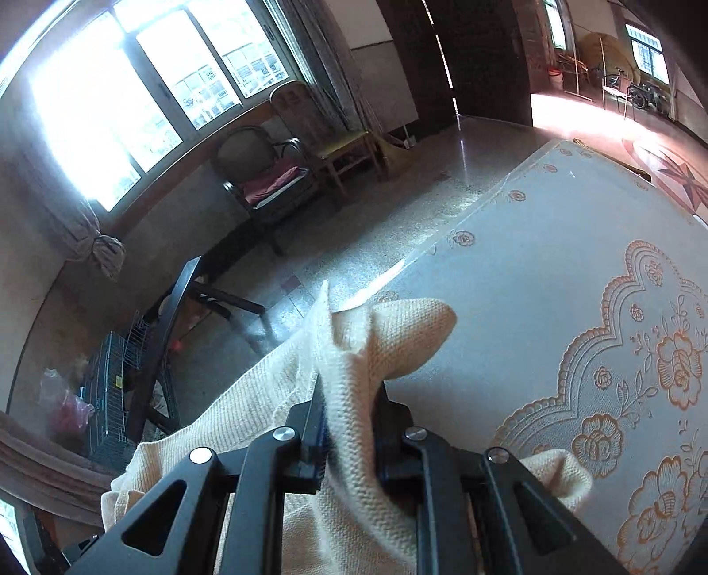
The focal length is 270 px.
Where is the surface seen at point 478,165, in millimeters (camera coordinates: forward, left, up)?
(1668, -981, 1093)

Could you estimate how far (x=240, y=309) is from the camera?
167.6cm

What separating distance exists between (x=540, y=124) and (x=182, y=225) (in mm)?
3522

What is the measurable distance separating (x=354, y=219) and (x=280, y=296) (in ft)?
2.327

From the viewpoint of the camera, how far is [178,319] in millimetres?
1738

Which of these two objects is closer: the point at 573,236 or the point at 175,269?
the point at 573,236

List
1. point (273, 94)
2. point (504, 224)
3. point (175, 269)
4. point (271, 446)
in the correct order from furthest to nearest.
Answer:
1. point (175, 269)
2. point (273, 94)
3. point (504, 224)
4. point (271, 446)

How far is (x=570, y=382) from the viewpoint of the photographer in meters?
0.150

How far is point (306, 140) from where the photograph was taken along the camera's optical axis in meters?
1.835

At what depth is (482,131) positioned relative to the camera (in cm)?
199.1

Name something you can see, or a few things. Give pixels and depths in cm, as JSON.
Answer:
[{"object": "worktop", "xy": [553, 266], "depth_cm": 20.5}]

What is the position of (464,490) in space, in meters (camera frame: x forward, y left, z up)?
(0.063, -0.035, -0.054)

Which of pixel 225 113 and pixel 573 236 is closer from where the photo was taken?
pixel 573 236

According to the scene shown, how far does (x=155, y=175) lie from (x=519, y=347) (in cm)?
229.1

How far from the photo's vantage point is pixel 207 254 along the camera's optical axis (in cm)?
198.1

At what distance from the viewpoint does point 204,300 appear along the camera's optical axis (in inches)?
57.49

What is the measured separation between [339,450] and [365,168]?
2.327 m

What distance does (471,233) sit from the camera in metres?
0.265
